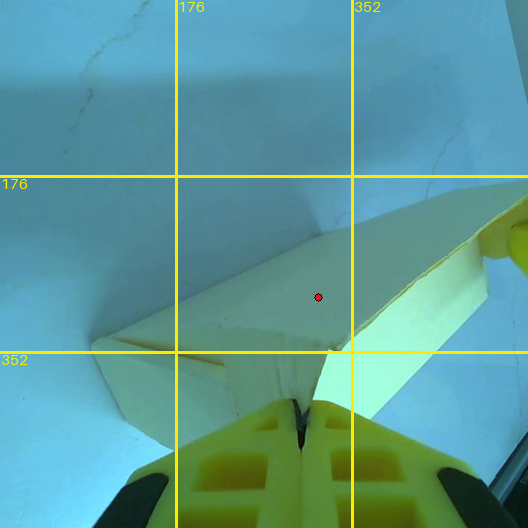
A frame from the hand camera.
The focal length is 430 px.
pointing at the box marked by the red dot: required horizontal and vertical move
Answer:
Right by 0.4 cm; up by 1.5 cm
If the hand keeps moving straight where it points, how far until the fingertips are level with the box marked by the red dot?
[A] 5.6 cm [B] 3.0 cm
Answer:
[B] 3.0 cm
